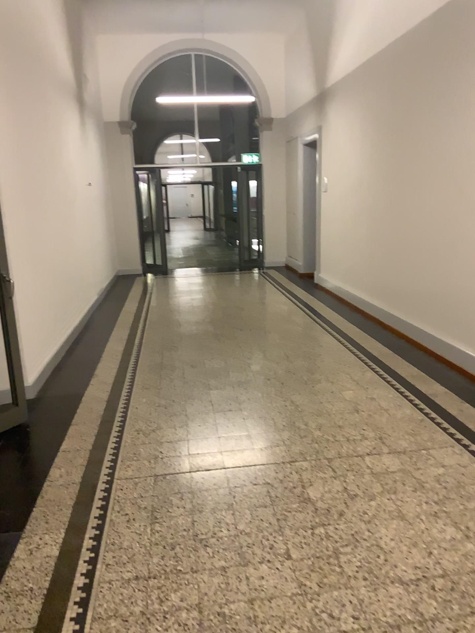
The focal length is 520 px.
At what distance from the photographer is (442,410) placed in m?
3.62

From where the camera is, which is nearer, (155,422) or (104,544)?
(104,544)

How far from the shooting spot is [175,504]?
8.70 feet

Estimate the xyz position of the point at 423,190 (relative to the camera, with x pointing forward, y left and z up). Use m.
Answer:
(4.80, -1.71, 1.09)

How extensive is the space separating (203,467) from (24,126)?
315 centimetres

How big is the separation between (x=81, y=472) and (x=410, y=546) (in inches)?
70.3

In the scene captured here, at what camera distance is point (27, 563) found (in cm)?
223

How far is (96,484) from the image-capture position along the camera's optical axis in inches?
112

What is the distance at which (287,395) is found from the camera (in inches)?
158

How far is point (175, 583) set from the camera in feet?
6.93

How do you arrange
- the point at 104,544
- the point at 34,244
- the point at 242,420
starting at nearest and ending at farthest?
the point at 104,544 < the point at 242,420 < the point at 34,244

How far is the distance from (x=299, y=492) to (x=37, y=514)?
1.32 meters

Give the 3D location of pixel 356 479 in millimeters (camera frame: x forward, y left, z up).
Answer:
(2814, -643, -914)

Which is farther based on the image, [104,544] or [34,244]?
[34,244]

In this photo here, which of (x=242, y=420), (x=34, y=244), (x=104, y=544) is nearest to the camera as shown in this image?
(x=104, y=544)

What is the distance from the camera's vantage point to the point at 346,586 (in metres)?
2.06

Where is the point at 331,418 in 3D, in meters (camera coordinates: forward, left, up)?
(3.59, -0.65, -0.74)

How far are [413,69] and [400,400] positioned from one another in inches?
124

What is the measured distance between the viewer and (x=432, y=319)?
4.78 meters

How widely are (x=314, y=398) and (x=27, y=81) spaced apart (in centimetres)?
354

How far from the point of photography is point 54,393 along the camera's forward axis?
4.21 meters

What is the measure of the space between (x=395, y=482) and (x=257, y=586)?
1.05 meters
